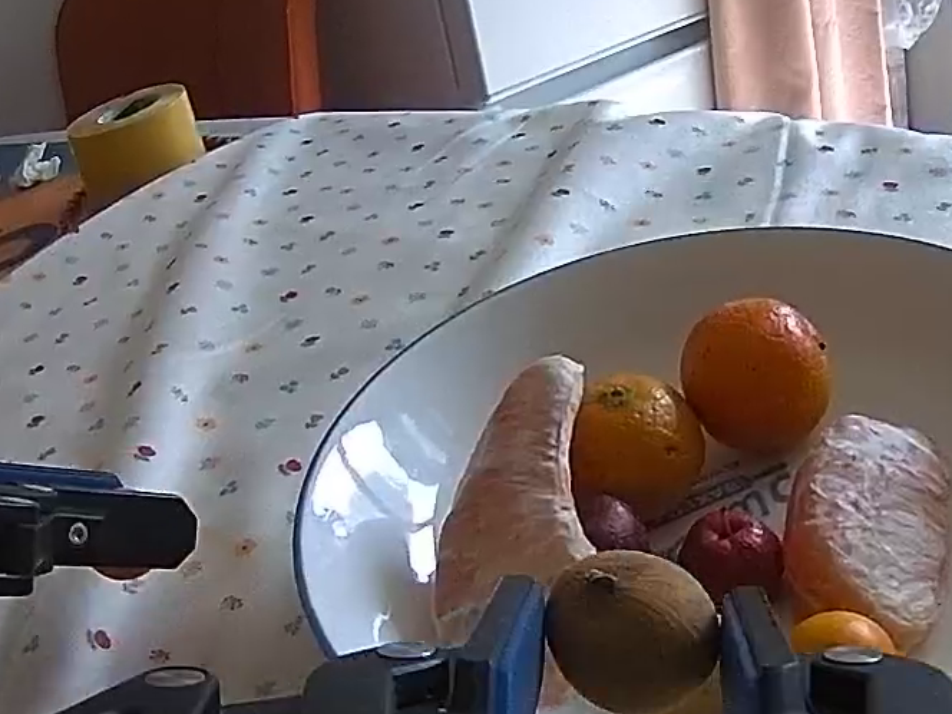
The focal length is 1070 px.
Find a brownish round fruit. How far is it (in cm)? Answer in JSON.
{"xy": [627, 621], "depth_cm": 12.5}
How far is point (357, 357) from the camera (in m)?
0.38
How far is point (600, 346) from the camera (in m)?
0.32
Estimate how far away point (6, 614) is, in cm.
28.2
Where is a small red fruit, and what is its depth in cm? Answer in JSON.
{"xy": [731, 551], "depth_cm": 23.9}
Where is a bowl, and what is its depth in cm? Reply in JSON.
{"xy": [946, 343], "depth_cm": 29.3}
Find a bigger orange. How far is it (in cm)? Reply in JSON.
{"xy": [754, 363], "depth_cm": 27.4}
